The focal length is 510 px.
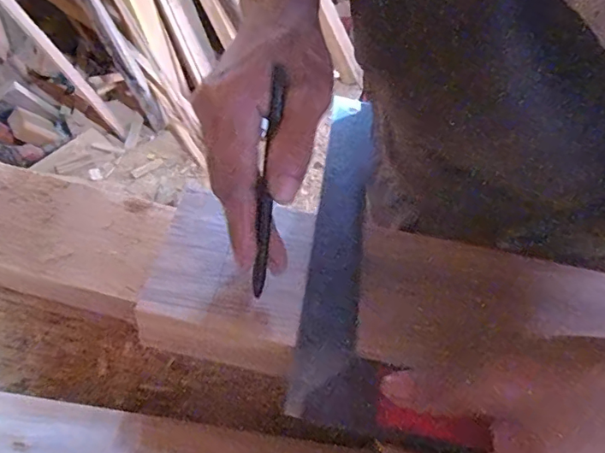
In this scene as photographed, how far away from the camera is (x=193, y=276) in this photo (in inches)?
13.54

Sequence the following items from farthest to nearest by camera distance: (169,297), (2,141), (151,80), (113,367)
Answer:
(151,80) > (2,141) > (113,367) > (169,297)

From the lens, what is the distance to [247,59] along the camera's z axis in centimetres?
28.0

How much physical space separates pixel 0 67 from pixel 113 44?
17.80 inches

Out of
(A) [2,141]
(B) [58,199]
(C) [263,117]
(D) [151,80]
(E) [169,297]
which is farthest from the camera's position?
(D) [151,80]

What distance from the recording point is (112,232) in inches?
18.57

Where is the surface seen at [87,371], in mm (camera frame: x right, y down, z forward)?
(-182, 121, 429)

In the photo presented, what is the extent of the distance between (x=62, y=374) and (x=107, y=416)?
8.1 centimetres

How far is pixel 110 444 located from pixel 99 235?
0.620ft

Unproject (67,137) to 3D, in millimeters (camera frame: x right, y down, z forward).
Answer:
(-784, -298, 1613)

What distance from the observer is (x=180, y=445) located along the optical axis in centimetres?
35.5

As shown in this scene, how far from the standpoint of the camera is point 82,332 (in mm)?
443

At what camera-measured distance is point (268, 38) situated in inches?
11.17

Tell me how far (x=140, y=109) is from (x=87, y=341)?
1.452 metres

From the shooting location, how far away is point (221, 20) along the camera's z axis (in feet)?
5.629

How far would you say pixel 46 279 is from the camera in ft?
1.435

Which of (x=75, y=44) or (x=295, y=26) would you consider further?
(x=75, y=44)

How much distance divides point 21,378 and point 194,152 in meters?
1.329

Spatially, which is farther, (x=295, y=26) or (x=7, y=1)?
(x=7, y=1)

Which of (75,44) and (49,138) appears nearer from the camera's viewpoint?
(49,138)

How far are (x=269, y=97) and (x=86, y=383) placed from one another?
29.7 cm

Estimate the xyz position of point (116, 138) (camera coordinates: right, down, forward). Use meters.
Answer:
(-0.639, -0.302, 1.676)

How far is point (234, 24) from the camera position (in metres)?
1.749
